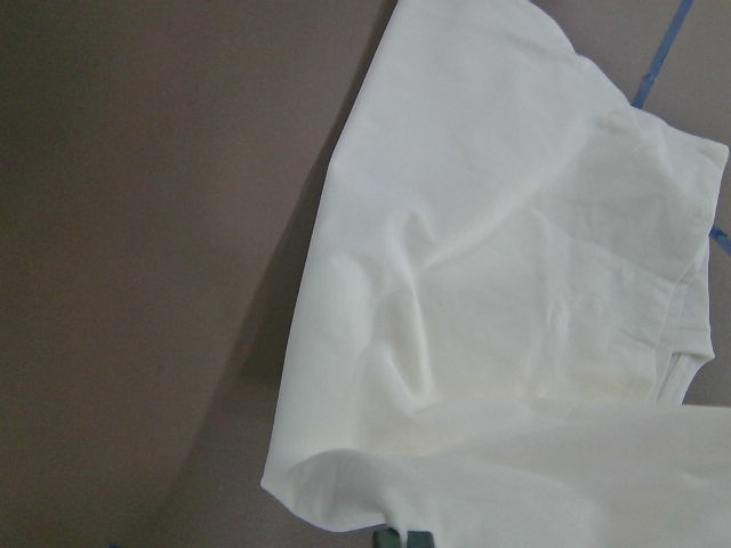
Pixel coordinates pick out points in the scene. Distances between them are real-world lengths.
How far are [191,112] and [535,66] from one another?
238mm

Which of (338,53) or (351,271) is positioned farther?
(338,53)

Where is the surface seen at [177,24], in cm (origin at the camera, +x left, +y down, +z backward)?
(10.5, -14.1, -29.6)

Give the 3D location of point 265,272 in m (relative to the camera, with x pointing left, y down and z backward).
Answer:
(0.058, -0.003, -0.309)

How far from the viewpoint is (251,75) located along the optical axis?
310 millimetres

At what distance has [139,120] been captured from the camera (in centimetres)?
28.8

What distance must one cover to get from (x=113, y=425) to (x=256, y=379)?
0.251 ft

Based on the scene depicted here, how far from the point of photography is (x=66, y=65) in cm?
27.5

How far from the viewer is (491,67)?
36.2cm

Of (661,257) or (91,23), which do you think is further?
(661,257)

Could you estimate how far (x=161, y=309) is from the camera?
0.946 feet

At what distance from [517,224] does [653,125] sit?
0.157 m

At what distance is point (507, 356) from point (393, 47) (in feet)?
0.702

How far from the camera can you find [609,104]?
399 mm

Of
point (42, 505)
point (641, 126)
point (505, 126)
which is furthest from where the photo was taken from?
point (641, 126)

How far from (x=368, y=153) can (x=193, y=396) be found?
175mm

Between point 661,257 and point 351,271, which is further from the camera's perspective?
point 661,257

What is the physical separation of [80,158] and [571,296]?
0.321m

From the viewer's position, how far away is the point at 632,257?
402mm

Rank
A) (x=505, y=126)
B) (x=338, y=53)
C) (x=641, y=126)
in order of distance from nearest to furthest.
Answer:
(x=338, y=53)
(x=505, y=126)
(x=641, y=126)

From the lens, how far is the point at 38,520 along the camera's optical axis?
0.264 meters

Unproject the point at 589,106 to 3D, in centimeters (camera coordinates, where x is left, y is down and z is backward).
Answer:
(-16.5, -12.6, -39.2)

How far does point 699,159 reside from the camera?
43.5 centimetres
